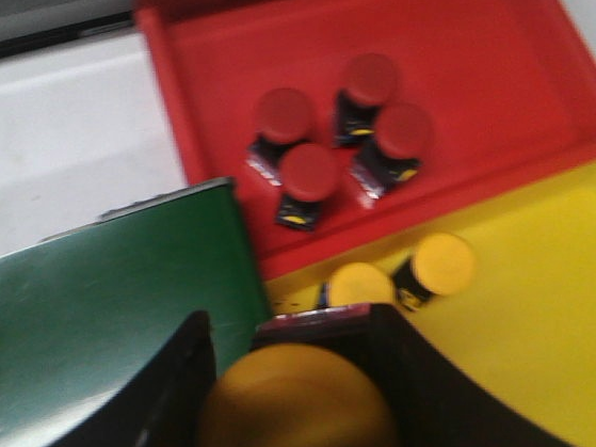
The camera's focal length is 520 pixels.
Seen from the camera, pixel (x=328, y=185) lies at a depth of 31.6 cm.
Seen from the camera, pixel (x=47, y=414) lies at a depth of 27.1 cm.
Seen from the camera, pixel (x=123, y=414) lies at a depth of 7.5 cm.
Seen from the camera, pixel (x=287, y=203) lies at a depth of 34.6 cm.
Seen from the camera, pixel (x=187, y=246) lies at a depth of 30.2 cm.
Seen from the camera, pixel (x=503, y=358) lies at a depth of 37.5 cm.
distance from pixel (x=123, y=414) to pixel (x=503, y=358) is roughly 35.0 cm
